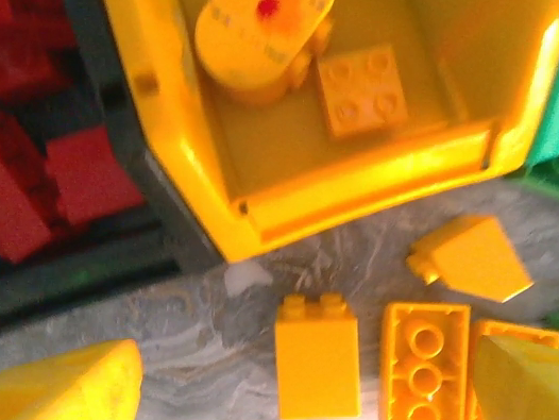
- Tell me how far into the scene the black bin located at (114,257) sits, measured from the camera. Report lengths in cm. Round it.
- 15 cm
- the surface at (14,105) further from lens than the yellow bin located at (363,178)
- yes
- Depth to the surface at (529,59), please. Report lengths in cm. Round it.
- 12 cm
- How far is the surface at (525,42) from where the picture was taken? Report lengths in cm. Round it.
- 12 cm
